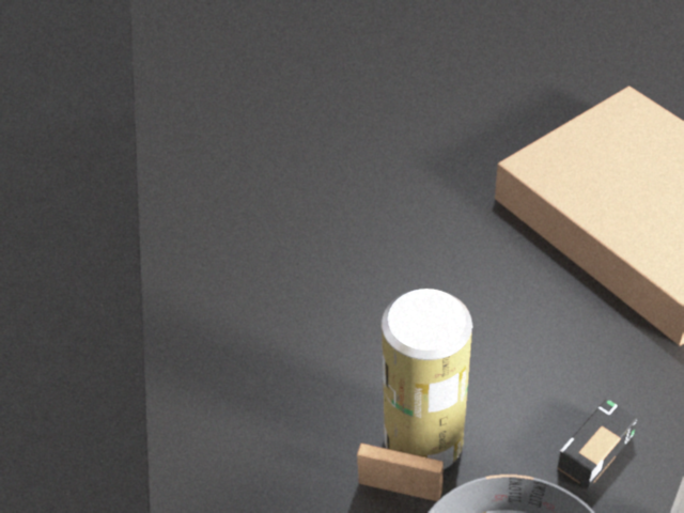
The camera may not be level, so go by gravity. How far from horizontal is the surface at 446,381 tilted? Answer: 90°.
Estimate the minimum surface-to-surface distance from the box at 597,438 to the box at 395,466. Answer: 3.1 in.
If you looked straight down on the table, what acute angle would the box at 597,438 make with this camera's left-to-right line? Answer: 48°.
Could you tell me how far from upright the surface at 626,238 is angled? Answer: 90°.
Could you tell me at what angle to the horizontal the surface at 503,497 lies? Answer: 86°.
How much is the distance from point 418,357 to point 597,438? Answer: 6.3 in.
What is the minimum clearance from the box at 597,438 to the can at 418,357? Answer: 2.5 in.
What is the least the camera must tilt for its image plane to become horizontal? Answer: 42°.
